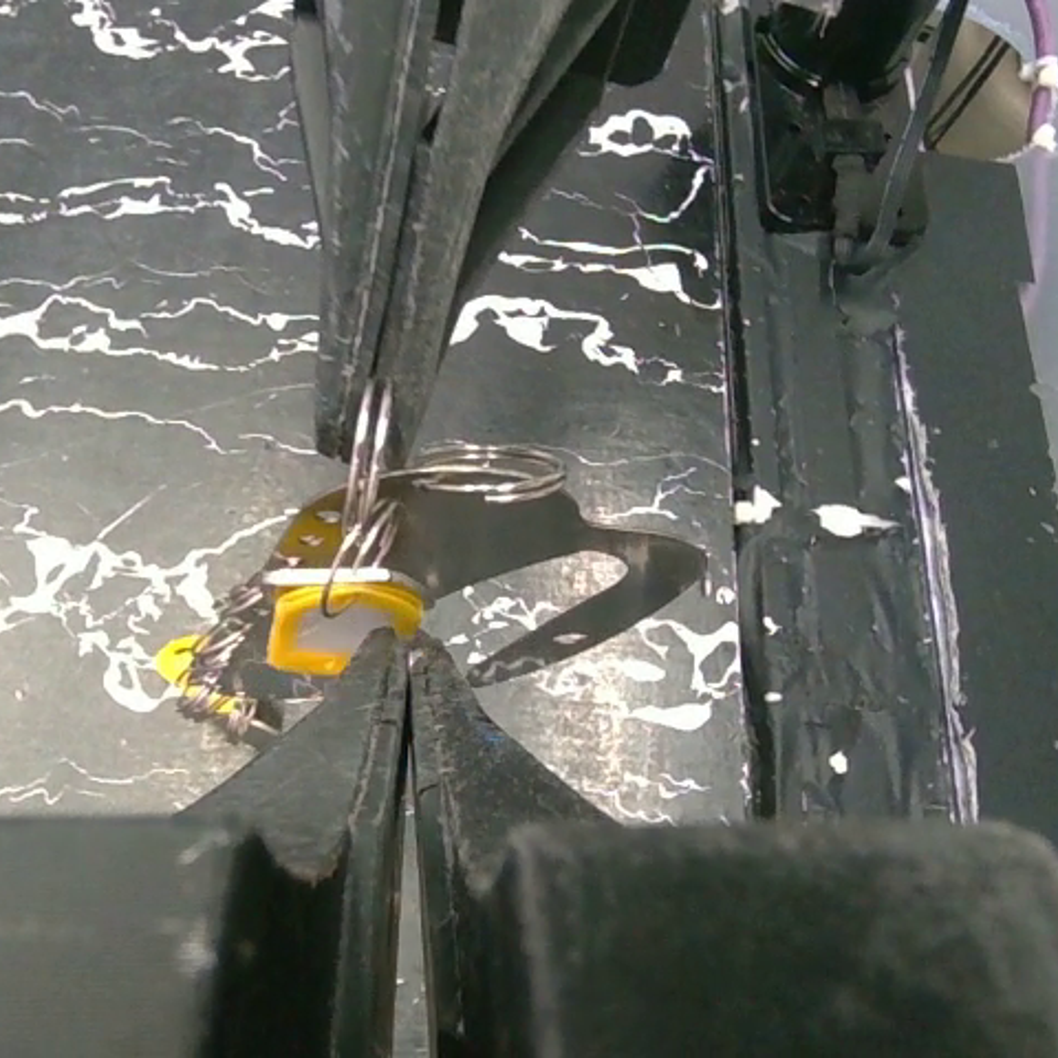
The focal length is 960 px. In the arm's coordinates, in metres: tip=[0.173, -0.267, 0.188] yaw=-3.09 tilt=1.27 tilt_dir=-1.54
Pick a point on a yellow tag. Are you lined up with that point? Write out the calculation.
Yellow tag: at (175, 655)
Spot straight below the gripper: (382, 798)
Gap right in the image ≈ -0.071 m
Gap up in the image ≈ 0.046 m
Image right, in the arm's axes = (cos(yaw), sin(yaw)) = (cos(-3.09), sin(-3.09)) = (-0.999, -0.052)
Image up, in the arm's axes = (-sin(yaw), cos(yaw)) = (0.052, -0.999)
Move = gap right × image right + gap up × image up = -0.071 × (-0.999, -0.052) + 0.046 × (0.052, -0.999) = (0.073, -0.042) m
Target = tip + move = (0.173, -0.267) + (0.073, -0.042) = (0.246, -0.309) m
Length of the move = √(0.073² + (-0.042)²) = 0.084 m
Lined up (within 0.02 m)? 0.084 ≥ 0.02, so no
